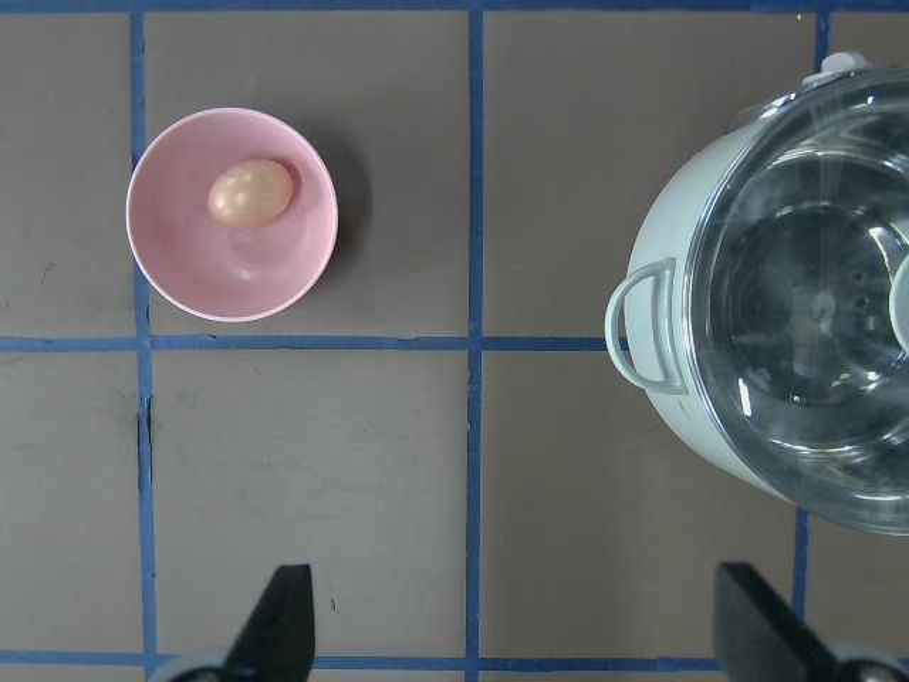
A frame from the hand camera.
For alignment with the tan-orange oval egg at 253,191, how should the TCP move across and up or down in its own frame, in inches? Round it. Move 6 in left and 5 in up.
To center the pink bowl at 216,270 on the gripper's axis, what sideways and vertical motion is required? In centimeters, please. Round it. Move 18 cm left and 8 cm up.
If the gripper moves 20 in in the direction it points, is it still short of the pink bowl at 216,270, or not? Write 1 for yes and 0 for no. 0
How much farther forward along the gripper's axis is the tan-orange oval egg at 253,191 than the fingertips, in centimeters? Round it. 29 cm from the fingertips.
